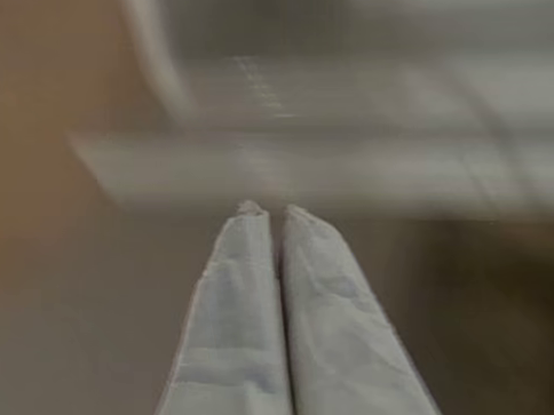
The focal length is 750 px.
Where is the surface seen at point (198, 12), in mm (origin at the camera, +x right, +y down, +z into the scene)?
(-53, -130, 510)

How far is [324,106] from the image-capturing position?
0.432 m

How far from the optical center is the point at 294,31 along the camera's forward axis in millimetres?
557

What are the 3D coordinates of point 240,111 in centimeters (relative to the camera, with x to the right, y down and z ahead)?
(-2.2, -5.6, 45.2)

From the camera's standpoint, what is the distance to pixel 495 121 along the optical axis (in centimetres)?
38.3

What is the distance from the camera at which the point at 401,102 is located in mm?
413

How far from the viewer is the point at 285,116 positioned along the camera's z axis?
44.0 centimetres

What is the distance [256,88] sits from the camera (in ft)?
1.493

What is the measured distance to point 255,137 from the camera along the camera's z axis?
42.2cm

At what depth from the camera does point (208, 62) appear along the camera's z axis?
0.509 meters

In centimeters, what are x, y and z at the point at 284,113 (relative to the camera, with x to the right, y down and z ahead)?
(0.4, -5.4, 44.3)

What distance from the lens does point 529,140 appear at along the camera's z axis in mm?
368
